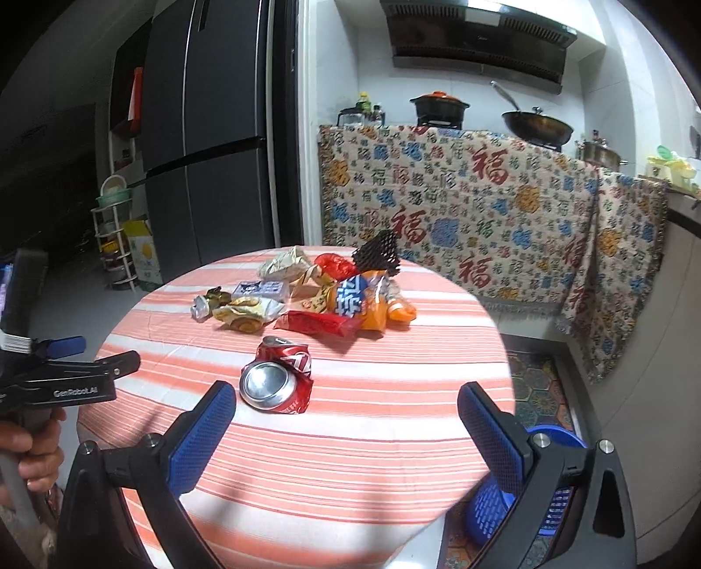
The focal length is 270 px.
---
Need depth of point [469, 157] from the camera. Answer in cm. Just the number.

66.1

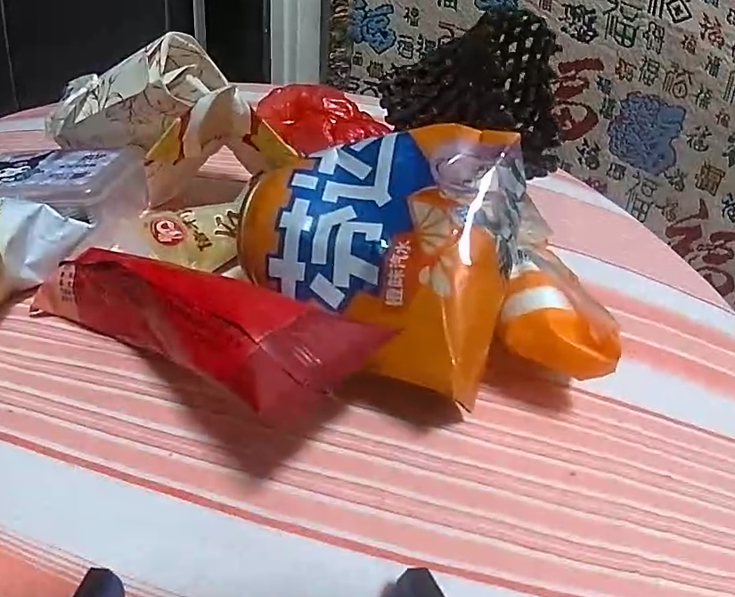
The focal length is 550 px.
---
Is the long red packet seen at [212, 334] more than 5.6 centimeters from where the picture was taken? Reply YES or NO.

YES.

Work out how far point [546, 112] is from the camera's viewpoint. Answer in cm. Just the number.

21.5

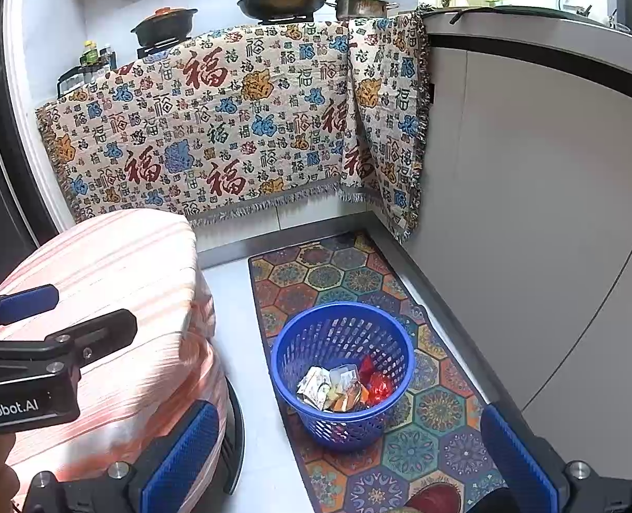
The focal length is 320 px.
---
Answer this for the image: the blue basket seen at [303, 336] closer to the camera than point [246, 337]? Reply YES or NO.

YES.

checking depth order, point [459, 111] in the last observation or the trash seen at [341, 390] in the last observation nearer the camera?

point [459, 111] in the last observation

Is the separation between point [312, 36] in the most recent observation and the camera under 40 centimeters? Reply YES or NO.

NO.

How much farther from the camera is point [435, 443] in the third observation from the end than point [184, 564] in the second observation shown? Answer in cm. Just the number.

10.9

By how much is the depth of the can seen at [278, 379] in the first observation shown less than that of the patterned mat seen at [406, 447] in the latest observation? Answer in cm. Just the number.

33.8

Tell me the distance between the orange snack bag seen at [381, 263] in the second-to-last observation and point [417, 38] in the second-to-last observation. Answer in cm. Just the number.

59.8

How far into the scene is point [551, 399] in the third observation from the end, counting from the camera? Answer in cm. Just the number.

73.8

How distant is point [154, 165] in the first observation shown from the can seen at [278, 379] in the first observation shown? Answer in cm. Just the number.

139.7

